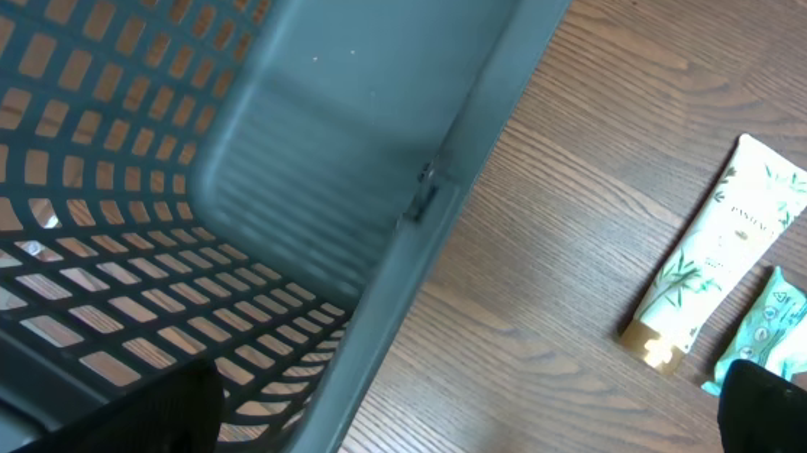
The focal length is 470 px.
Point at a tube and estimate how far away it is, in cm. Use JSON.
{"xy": [767, 190], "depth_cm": 39.0}
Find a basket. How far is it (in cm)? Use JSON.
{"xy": [257, 102], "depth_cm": 46.4}
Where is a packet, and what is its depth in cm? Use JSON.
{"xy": [796, 336], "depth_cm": 36.6}
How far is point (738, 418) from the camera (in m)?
0.087
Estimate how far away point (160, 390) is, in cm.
7.5
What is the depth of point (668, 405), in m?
0.411
